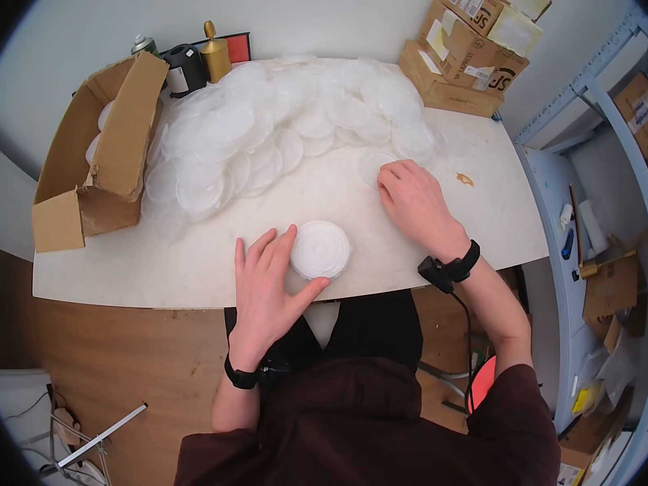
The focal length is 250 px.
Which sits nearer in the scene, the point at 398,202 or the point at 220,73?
the point at 398,202

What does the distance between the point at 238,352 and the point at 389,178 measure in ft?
1.134

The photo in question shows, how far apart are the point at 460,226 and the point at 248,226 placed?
33.7 cm

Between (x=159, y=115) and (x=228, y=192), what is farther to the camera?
(x=159, y=115)

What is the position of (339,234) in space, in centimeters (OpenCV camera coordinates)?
(2.3, -1.2, 37.1)

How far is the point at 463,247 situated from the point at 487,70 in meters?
0.438

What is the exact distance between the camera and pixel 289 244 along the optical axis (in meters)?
0.351

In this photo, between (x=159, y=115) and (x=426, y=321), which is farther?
(x=426, y=321)

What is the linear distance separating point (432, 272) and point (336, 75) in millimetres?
429

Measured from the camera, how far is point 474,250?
33.4cm

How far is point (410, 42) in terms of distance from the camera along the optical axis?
1.569ft

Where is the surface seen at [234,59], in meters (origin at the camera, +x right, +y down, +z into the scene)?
(-0.255, -0.501, 0.516)

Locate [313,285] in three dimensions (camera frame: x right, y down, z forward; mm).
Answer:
(-14, 59, 340)

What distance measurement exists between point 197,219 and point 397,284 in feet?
1.133

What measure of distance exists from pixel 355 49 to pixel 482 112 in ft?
1.329

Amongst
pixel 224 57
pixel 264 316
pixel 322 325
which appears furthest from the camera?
pixel 322 325

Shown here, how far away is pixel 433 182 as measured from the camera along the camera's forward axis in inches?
14.02

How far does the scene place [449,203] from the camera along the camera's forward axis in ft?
1.476

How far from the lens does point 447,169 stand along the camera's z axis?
46.6 centimetres

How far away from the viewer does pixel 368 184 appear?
0.435m

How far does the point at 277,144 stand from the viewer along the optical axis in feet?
1.336

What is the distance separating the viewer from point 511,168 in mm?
502

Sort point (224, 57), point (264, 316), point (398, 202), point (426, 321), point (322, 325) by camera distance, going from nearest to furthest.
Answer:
point (264, 316) < point (398, 202) < point (224, 57) < point (322, 325) < point (426, 321)
